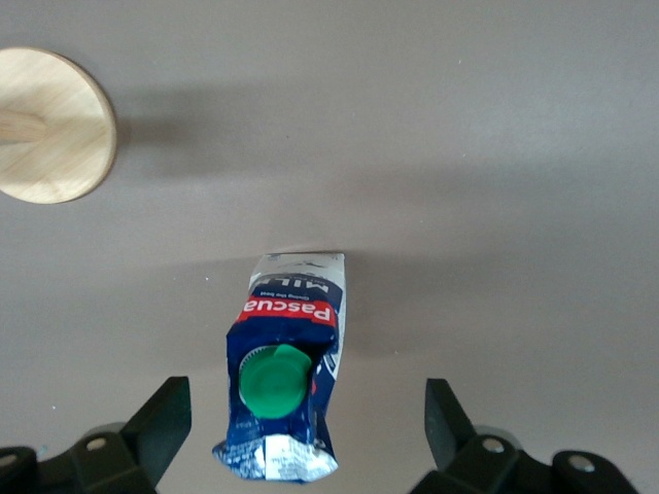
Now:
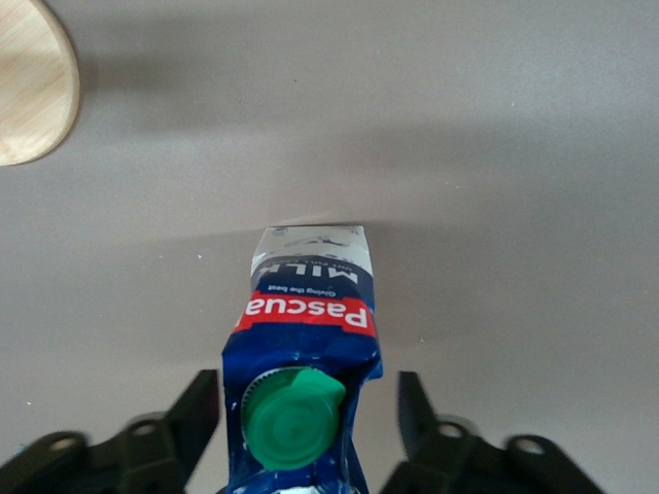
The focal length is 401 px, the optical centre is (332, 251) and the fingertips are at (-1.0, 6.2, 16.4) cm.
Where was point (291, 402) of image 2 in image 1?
[273, 368]
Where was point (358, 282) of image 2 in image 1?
[328, 292]
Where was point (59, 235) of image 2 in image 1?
[90, 260]
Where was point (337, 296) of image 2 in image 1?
[310, 300]
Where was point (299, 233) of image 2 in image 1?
[289, 258]
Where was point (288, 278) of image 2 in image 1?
[276, 287]
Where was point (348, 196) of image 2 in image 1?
[332, 229]
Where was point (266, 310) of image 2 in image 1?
[258, 308]
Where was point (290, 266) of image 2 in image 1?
[278, 279]
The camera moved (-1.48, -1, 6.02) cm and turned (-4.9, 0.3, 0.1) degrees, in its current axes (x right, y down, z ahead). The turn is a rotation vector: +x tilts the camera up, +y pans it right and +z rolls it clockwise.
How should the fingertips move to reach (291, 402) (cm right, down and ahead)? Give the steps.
In image 1: (273, 368)
Lens distortion: small
Without the rotation = (273, 368) rotated by (4.9, -0.3, -0.1) degrees = (272, 332)
Shift in y = 332 - 402 = -70 px
Pixels from centre = 332 - 251 = 81 px
Depth = (focal length × move down - pixels from centre × move ahead) / shift = (401 × (-1) - 81 × 6.02) / (-70) = (-401 - 487.62) / (-70) = -888.62 / (-70) = 12.7 cm
Right of the camera = (x - centre x) × depth / focal length = (291 - 332) × 12.7 / 401 = -1.3 cm
Down from the camera = (y - centre y) × depth / focal length = (402 - 251) × 12.7 / 401 = 4.8 cm
From the fingertips = (right, down, depth) - fingertips = (-1.3, 4.8, 12.7) - (-1.0, 6.2, 16.4) = (-0.3, -1.4, -3.7) cm
Between the fingers? maybe
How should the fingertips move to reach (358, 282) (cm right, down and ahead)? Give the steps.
In image 1: (328, 292)
Lens distortion: small
Without the rotation = (328, 292) rotated by (4.9, -0.3, -0.1) degrees = (326, 258)
Shift in x = 326 - 358 = -32 px
Pixels from centre = 326 - 332 = -6 px
Depth = (focal length × move right - pixels from centre × move ahead) / shift = (401 × (-1.48) - (-6) × 6.02) / (-32) = (-593.48 - (-36.12)) / (-32) = -557.36 / (-32) = 17.4 cm
Right of the camera = (x - centre x) × depth / focal length = (358 - 332) × 17.4 / 401 = 1.1 cm
Down from the camera = (y - centre y) × depth / focal length = (282 - 251) × 17.4 / 401 = 1.3 cm
From the fingertips = (right, down, depth) - fingertips = (1.1, 1.3, 17.4) - (-1.0, 6.2, 16.4) = (2.1, -4.9, 1.0) cm
Between the fingers? no
